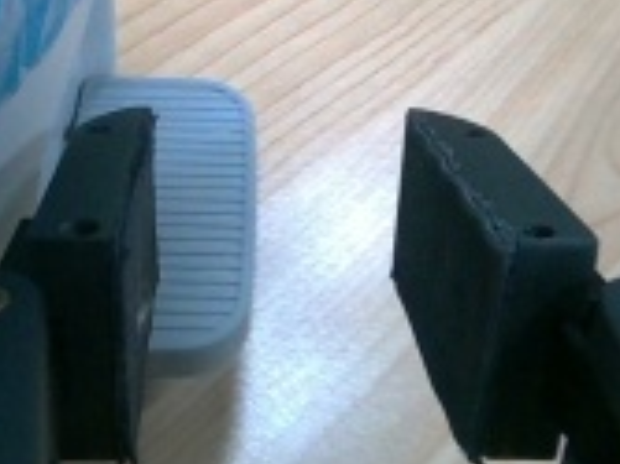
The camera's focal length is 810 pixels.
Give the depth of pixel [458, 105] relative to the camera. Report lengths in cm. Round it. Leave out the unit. 22
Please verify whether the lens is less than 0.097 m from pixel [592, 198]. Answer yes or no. No.
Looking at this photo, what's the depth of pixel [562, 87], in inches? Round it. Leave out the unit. 9
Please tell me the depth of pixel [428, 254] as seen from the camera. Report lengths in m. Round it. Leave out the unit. 0.10
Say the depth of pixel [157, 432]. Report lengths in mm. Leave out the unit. 158
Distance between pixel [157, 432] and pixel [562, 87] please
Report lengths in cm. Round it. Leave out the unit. 15
